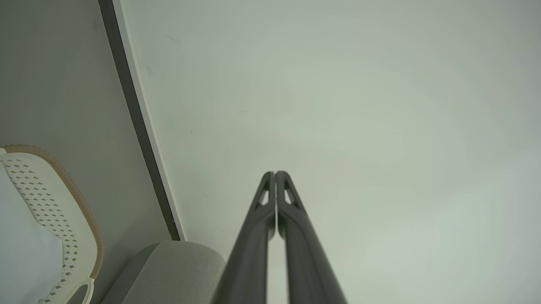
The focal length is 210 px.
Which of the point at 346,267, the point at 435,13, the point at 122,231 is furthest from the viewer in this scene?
the point at 346,267

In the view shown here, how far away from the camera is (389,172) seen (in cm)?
73.8

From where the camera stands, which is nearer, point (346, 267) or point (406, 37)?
point (406, 37)

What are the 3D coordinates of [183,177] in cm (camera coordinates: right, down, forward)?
(-34.0, 6.4, 79.5)

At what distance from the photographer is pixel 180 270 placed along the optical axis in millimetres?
602

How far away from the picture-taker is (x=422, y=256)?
3.111 ft

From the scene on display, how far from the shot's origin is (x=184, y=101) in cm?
64.8

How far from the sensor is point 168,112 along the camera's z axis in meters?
0.668

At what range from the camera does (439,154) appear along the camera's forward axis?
0.689 m

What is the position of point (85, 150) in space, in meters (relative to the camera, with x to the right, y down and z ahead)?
(-0.484, -0.028, 0.519)

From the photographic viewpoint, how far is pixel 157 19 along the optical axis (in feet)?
1.768

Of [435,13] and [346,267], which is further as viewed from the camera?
[346,267]

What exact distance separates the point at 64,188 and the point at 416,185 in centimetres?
99.6

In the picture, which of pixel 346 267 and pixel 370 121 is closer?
pixel 370 121

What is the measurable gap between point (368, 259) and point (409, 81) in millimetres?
812

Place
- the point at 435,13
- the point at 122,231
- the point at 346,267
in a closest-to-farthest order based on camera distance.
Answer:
the point at 435,13 → the point at 122,231 → the point at 346,267

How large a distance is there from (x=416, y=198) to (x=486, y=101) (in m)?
0.388

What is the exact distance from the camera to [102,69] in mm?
559

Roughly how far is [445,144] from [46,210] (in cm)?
106.4

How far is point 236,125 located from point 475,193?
3.035 feet

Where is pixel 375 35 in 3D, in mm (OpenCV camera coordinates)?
(280, -339, 538)

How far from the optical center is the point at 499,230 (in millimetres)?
826

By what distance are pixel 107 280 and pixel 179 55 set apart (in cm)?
70.3
